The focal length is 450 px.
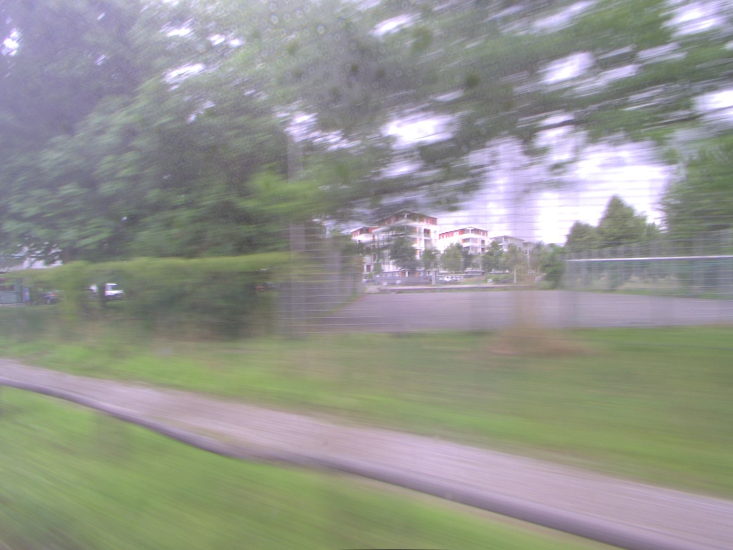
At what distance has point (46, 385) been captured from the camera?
7.11 m

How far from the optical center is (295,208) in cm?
804

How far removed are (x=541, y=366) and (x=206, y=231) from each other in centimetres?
960

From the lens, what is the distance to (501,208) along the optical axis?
1237cm

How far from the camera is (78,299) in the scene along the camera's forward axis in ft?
31.9

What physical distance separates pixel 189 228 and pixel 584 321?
11275 millimetres

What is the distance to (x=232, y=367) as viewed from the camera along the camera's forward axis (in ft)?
25.8

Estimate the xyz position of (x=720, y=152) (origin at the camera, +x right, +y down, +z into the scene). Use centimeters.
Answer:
(460, -152, 560)

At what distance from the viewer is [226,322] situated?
12705mm

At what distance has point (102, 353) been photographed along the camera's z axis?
868 cm

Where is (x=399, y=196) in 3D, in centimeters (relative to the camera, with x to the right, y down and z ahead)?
(80, -177, 1061)

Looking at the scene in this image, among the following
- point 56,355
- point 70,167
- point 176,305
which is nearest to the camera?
point 56,355

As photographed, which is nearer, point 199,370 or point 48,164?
point 199,370

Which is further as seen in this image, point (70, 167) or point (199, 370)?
point (70, 167)

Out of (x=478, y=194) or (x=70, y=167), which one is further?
(x=70, y=167)

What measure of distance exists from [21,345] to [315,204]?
317 inches

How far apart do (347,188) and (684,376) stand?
6179 mm

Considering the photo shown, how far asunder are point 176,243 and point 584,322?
37.3ft

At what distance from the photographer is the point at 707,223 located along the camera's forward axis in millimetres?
29230

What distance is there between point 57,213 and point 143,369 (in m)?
9.86

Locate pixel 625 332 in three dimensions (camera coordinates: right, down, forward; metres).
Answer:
(6.82, 1.45, 11.46)

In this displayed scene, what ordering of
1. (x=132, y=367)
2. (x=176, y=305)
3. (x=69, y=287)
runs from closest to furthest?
(x=132, y=367) < (x=69, y=287) < (x=176, y=305)

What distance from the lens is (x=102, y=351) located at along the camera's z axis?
8.83 meters
